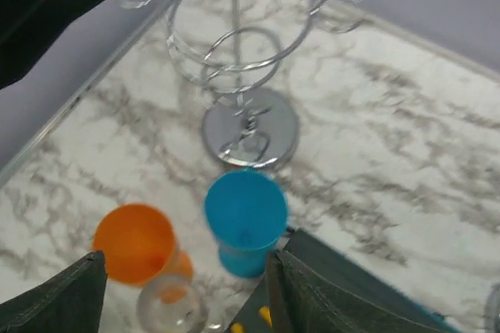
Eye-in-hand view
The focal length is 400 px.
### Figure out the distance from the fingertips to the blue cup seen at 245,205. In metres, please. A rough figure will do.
0.30 metres

